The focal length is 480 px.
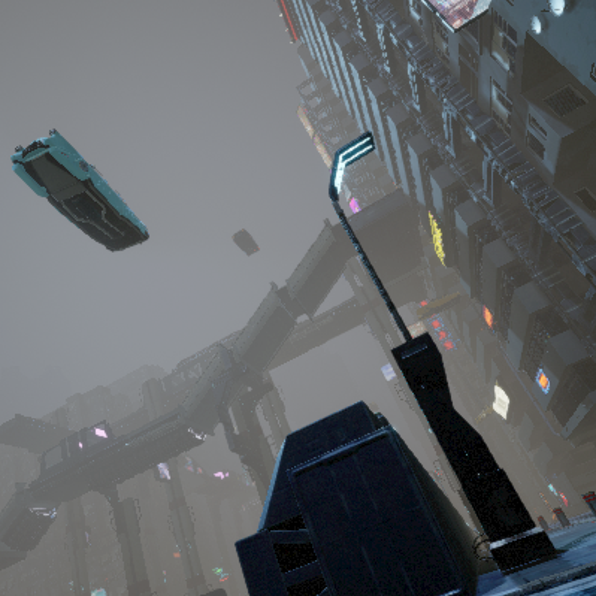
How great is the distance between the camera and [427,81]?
26.5 metres

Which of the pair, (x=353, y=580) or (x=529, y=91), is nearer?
(x=353, y=580)

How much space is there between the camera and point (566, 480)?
42.9 metres

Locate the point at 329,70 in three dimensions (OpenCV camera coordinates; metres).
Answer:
(2.43, -19.67, 46.67)

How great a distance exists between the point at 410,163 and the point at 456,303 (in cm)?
2001

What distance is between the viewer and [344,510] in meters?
4.48

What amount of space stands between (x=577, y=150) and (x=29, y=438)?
202ft

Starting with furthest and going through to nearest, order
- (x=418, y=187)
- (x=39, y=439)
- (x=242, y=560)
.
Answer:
(x=39, y=439) → (x=418, y=187) → (x=242, y=560)

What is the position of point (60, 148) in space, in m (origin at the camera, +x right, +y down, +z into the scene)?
(-6.42, -3.89, 12.96)

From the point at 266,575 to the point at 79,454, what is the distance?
4404 cm

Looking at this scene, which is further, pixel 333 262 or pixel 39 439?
pixel 39 439

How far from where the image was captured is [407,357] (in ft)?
22.0

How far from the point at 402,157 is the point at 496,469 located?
31894mm

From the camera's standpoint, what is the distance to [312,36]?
152 feet

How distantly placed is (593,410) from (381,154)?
2684 centimetres

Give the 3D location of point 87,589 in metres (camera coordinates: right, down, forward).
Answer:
(-26.10, 36.14, 52.32)

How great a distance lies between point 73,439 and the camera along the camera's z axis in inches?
1673

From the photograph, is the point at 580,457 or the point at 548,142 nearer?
the point at 548,142

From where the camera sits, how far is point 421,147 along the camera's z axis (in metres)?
31.3

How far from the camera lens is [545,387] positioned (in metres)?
27.4

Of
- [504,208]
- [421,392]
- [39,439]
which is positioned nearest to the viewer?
[421,392]

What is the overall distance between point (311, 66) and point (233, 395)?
182 ft

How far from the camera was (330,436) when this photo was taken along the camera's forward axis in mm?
4874
